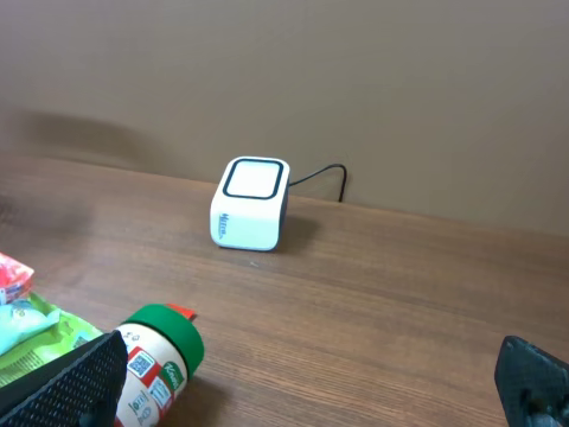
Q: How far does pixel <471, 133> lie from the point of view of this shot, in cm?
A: 53.4
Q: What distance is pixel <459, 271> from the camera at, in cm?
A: 46.3
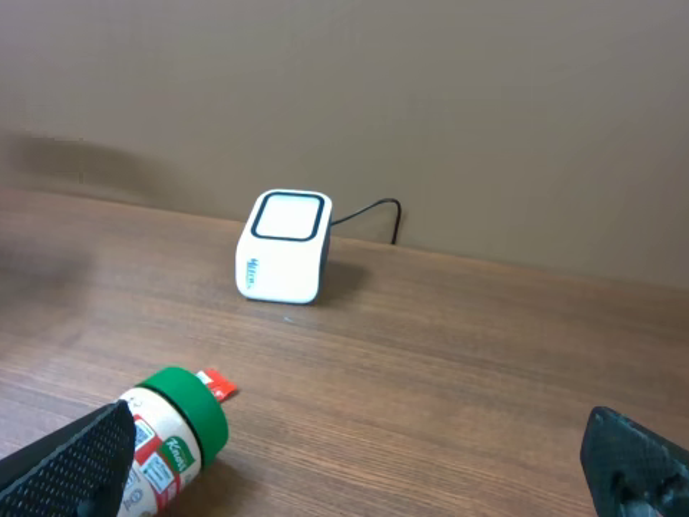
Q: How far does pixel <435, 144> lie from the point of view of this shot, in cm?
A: 57.6
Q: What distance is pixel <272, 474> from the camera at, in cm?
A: 30.5
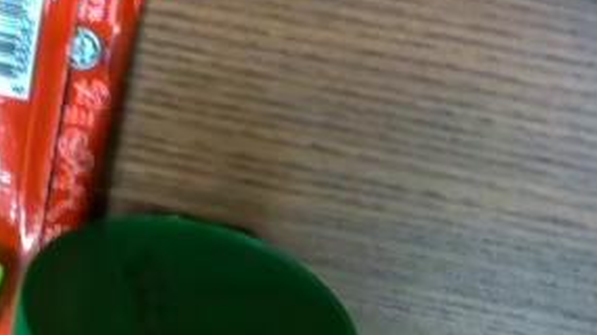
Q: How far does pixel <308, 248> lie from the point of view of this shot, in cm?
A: 16.5
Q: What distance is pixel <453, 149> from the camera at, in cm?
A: 15.8
